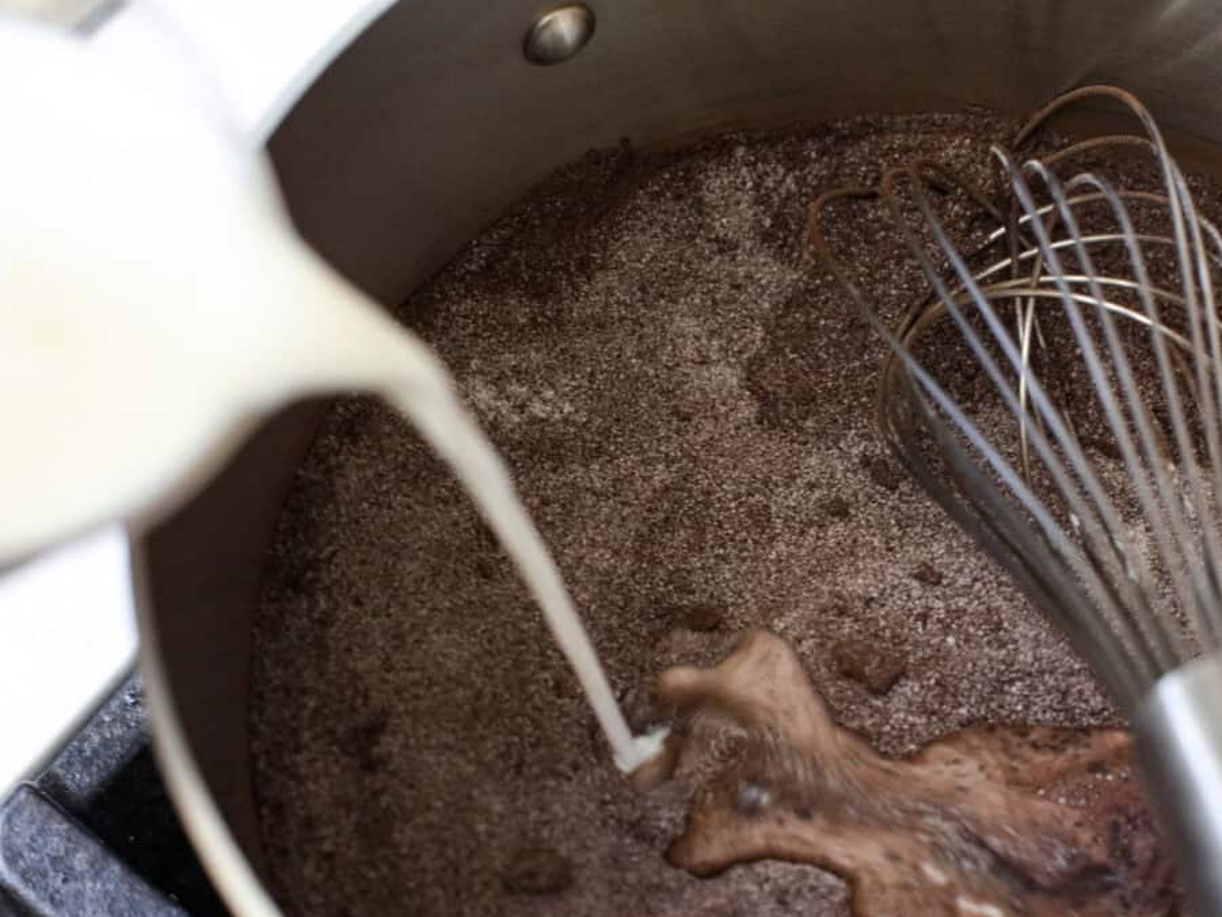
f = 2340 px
[INFO] the whisk wire @ (1150,406) ↔ the chocolate liquid puddle @ (947,841) distance (centimetres): 9.2
[INFO] distance camera to the chocolate liquid puddle @ (947,841) (centimetres): 37.5
[INFO] the whisk wire @ (1150,406) camera depth (centimetres): 41.7
